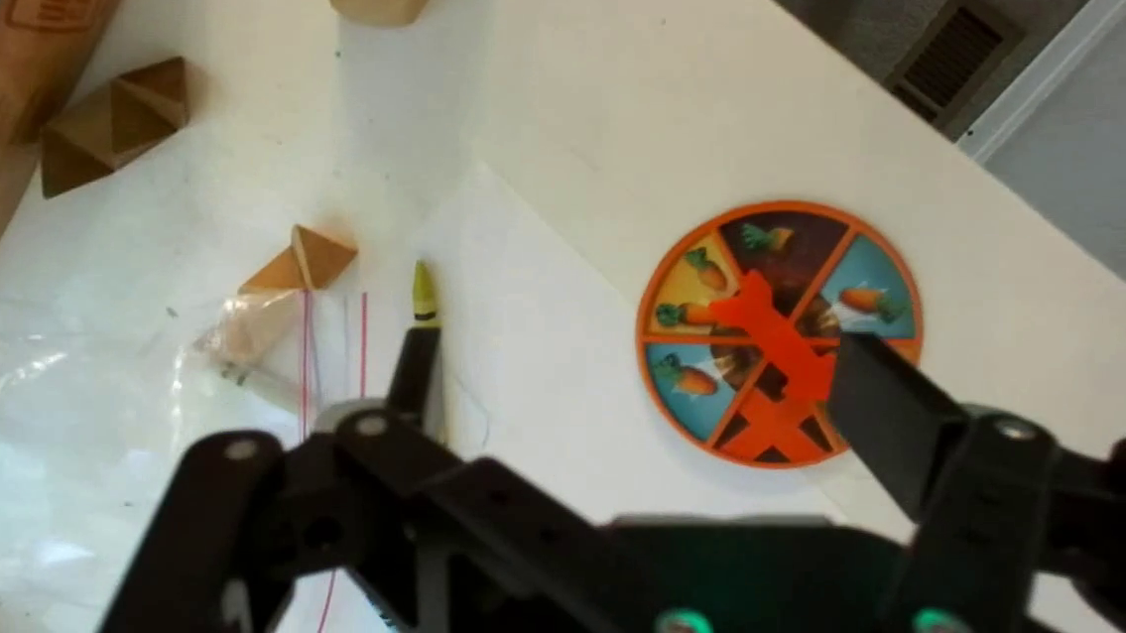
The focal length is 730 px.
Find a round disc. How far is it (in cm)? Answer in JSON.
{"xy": [754, 356], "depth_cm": 25.6}
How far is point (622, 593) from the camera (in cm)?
7.3
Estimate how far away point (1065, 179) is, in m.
0.649
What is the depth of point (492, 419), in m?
0.275
